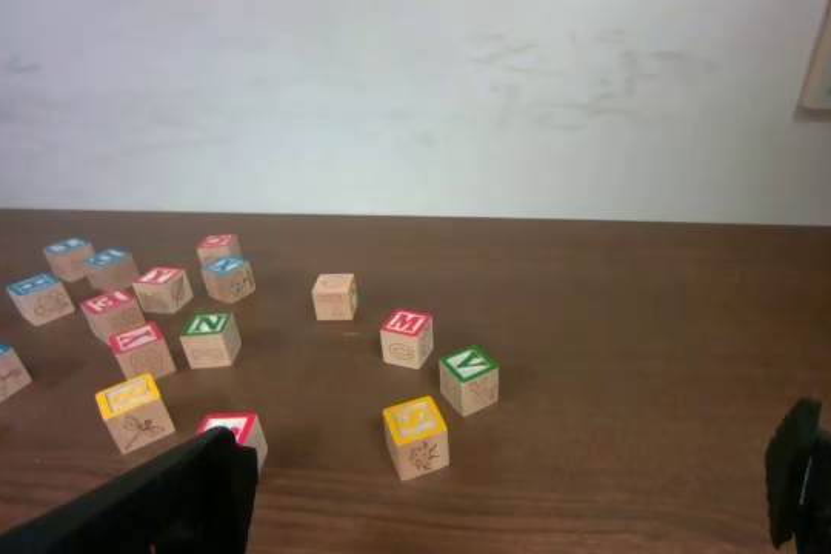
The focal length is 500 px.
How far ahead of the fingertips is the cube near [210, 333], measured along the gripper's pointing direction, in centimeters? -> Around 24.3 centimeters forward.
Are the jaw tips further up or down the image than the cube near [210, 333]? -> In the image, the jaw tips appear further down.
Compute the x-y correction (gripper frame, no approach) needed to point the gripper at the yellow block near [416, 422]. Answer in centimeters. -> It's 4.1 centimeters left and 12.9 centimeters down in the gripper's frame.
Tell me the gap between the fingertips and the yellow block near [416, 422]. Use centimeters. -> approx 20.9 centimeters
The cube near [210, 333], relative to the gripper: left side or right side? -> Left, that's it.
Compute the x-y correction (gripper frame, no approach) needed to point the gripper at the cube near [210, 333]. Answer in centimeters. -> To line the gripper up with the cube near [210, 333] in its own frame, it should move 20.5 centimeters left and 12.0 centimeters down.
